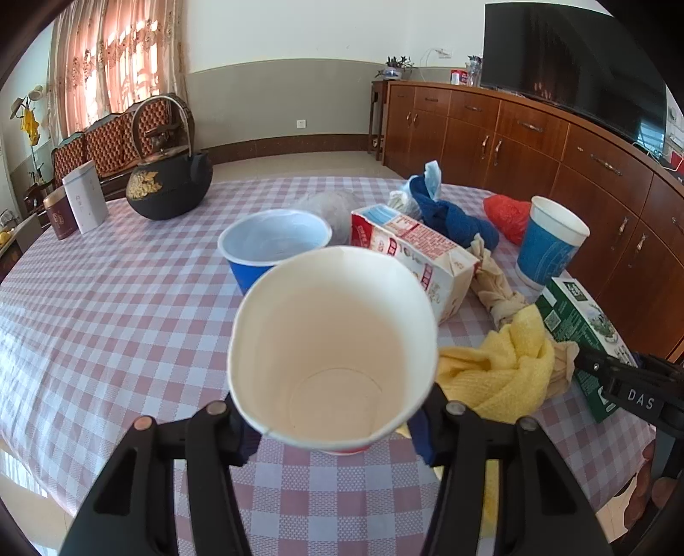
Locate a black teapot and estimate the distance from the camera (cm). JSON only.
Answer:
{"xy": [169, 184], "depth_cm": 28.1}

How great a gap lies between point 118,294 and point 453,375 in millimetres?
307

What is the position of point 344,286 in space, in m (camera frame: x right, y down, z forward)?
(0.004, -0.002, 0.105)

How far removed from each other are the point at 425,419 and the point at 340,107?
268.9 centimetres

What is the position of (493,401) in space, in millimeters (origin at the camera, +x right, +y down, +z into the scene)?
(73, 50, 96)

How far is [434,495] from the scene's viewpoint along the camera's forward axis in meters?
0.101

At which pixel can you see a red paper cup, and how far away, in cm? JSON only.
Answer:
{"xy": [334, 342], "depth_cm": 12.2}

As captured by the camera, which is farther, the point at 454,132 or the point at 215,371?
the point at 454,132

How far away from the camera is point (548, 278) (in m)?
0.203

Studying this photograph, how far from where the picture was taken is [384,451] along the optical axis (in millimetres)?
123

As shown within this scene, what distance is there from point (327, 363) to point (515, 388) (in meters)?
0.095

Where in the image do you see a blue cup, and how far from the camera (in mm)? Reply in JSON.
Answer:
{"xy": [274, 244], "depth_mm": 235}

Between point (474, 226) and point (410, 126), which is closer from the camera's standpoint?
point (474, 226)

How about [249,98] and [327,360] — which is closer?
[327,360]

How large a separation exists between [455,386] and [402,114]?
2.019m

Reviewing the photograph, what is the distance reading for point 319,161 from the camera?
6.812 ft

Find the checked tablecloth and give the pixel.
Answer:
[107, 300]

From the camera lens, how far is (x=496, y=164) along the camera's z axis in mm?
938

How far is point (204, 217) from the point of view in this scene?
325 millimetres

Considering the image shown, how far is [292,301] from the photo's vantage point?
0.101 m

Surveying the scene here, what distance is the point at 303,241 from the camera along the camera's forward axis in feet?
0.755
